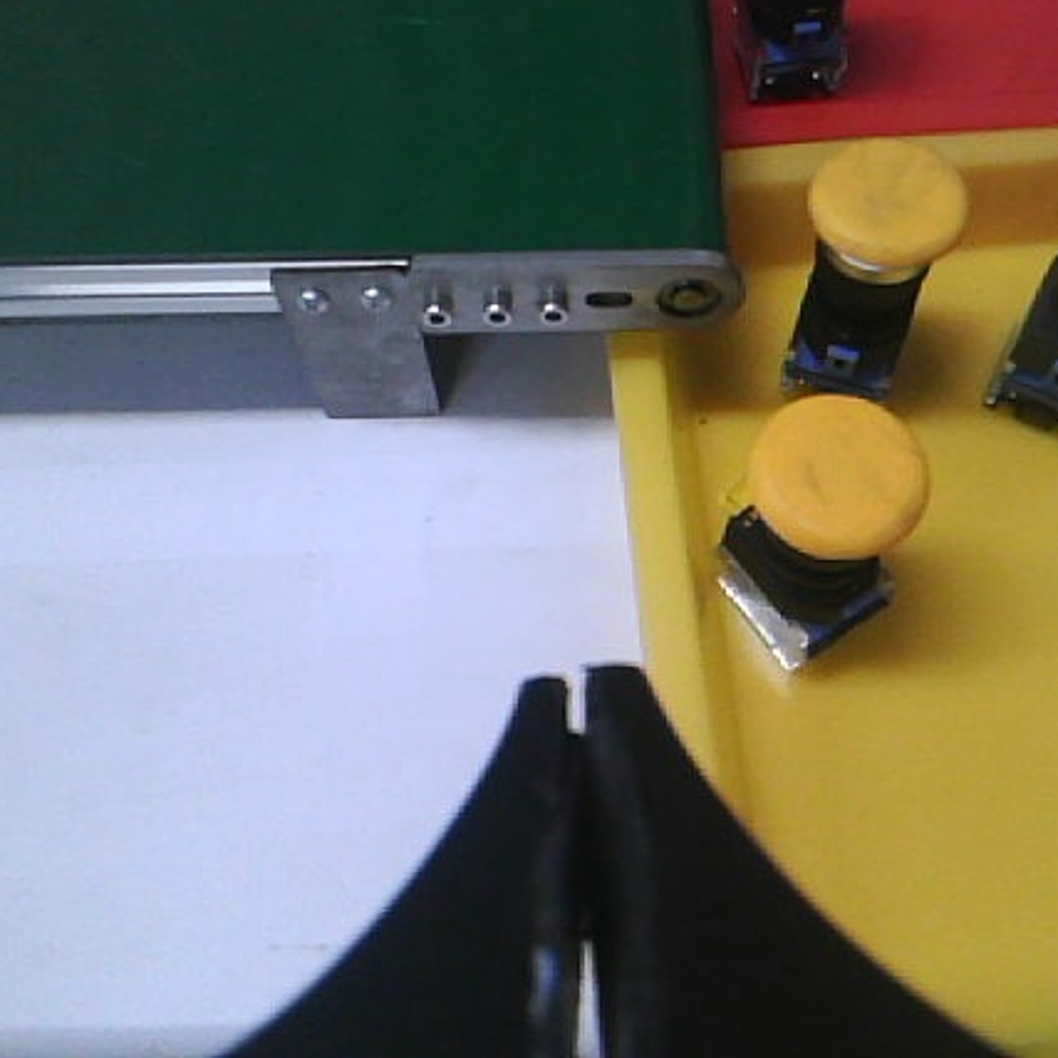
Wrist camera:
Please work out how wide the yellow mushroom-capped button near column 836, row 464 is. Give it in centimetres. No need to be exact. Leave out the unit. 4
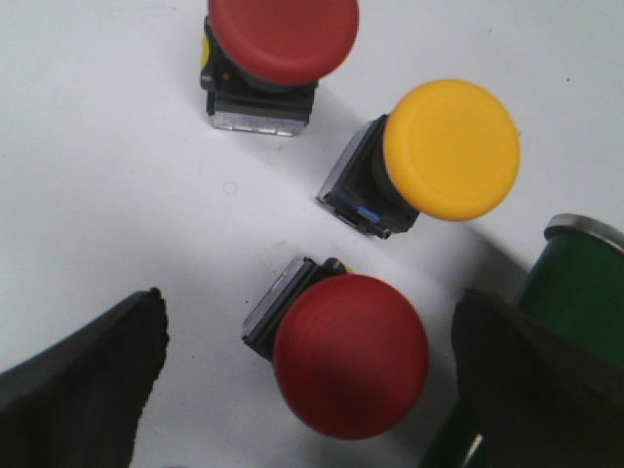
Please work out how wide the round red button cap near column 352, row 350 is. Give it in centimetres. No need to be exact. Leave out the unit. 4
